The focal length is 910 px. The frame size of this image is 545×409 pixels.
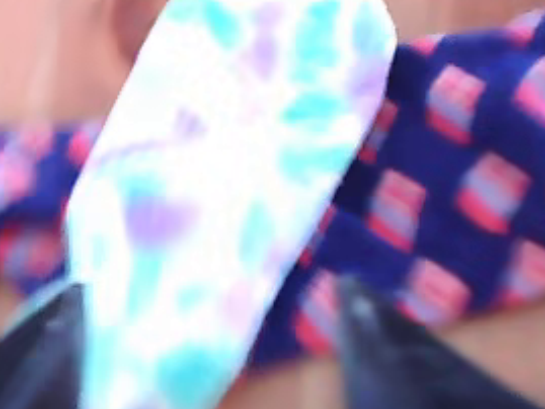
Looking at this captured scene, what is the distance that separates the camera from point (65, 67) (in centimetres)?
28.9

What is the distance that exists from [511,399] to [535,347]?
0.149 metres

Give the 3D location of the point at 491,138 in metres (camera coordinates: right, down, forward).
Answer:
(0.057, -0.017, 0.245)

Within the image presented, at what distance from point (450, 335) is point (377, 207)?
37 mm

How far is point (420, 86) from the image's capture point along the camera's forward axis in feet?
0.833

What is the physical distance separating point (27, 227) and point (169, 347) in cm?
6.3

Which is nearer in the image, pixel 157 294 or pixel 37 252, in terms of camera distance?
pixel 157 294

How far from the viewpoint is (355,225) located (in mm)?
244

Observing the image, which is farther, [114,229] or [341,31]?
[341,31]

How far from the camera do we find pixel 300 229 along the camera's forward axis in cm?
23.0

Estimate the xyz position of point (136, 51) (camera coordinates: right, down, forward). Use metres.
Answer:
(-0.043, -0.049, 0.287)

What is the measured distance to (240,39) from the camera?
24.6 centimetres

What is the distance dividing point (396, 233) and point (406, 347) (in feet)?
0.445

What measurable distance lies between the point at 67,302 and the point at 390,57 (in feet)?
0.501

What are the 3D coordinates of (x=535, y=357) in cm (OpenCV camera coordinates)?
(6.4, 3.7, 24.1)

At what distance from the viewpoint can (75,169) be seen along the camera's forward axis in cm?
24.8

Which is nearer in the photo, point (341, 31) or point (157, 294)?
point (157, 294)

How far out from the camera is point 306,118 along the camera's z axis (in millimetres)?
239

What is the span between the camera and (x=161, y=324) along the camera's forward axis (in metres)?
0.209

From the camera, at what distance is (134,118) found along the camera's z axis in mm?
230
